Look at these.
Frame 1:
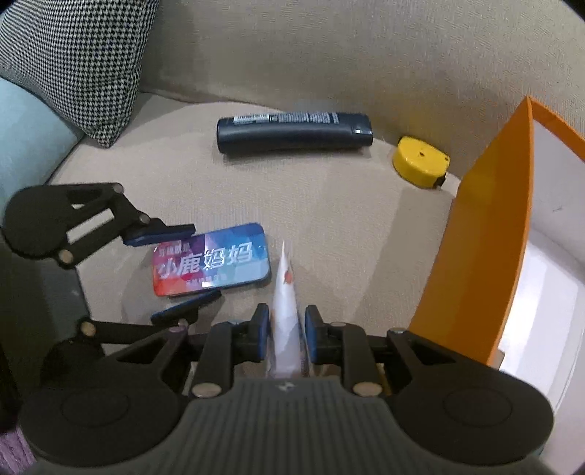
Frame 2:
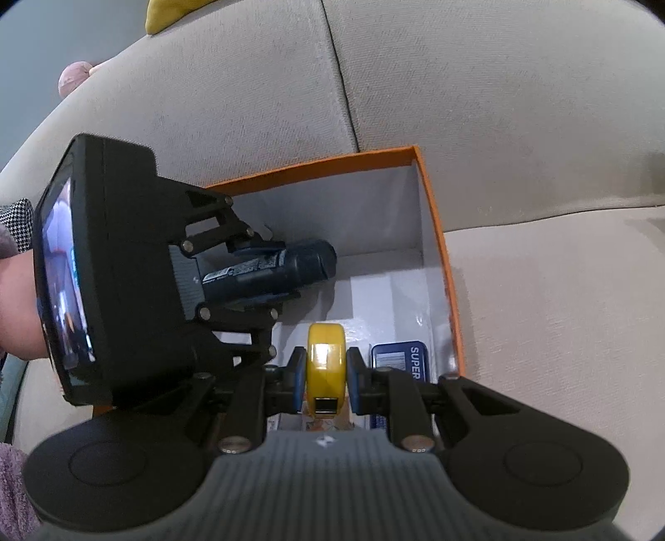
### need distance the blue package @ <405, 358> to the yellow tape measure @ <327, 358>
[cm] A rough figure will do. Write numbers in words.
nine centimetres

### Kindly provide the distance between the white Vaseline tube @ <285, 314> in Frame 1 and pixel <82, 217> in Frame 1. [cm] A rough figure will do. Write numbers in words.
fifteen centimetres

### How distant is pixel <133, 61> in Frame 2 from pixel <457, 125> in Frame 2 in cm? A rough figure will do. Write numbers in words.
thirty-one centimetres

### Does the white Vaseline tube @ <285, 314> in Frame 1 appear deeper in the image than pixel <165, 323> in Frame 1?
no

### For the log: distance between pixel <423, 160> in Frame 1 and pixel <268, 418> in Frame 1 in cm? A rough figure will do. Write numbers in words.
twenty centimetres

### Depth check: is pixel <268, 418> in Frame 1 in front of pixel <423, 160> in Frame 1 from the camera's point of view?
yes

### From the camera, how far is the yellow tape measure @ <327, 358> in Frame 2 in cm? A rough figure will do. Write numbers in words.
twelve centimetres

